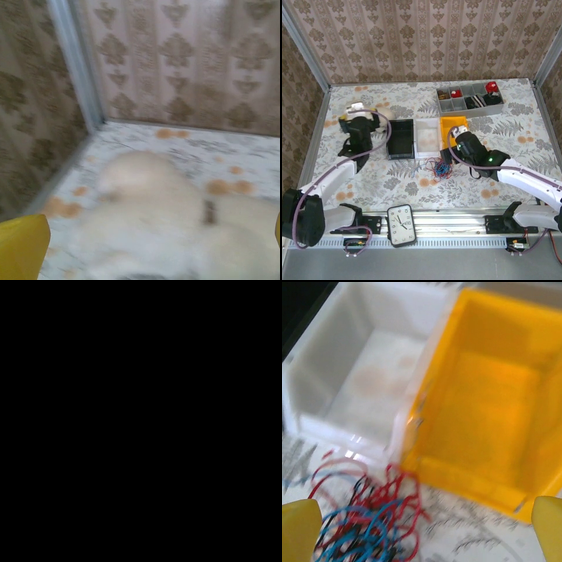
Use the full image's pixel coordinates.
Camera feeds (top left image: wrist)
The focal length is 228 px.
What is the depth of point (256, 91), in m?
0.450
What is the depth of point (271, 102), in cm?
45.2
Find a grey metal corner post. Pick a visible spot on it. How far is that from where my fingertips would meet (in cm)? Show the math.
Where the fingertips would meet: at (161, 223), depth ≈ 9.4 cm
Grey metal corner post: at (76, 65), depth ≈ 49.7 cm
Ahead = object depth − fingertip depth = 49.7 − 9.4 = 40.3 cm
Right of the fingertips ≈ -17.9 cm
Down from the fingertips ≈ -20.0 cm
Straight-line distance = √(ahead² + right² + down²) = √(40.3² + (-17.9)² + (-20.0)²) = 48.4 cm
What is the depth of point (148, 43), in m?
0.458
